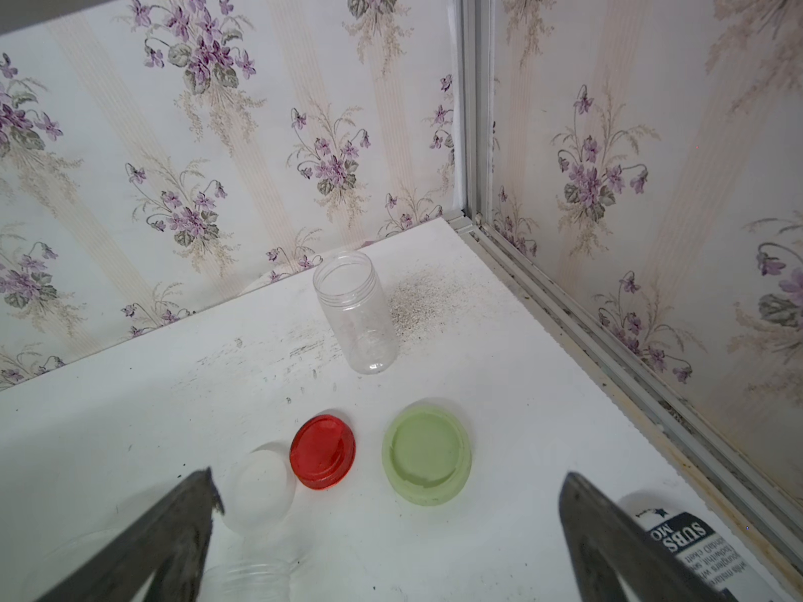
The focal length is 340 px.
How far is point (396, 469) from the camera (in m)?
0.30
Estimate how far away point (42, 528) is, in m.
0.34
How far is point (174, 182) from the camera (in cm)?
46.8
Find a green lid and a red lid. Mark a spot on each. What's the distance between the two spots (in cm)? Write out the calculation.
Green lid: pixel (425, 440), depth ≈ 31.6 cm
Red lid: pixel (324, 446), depth ≈ 32.5 cm
Difference in the image plane ≈ 9.6 cm
Depth difference = 32.5 - 31.6 = 0.9 cm
Straight-line distance = √(difference in the image plane² + depth difference²) = √(9.6² + 0.9²) = 9.6 cm
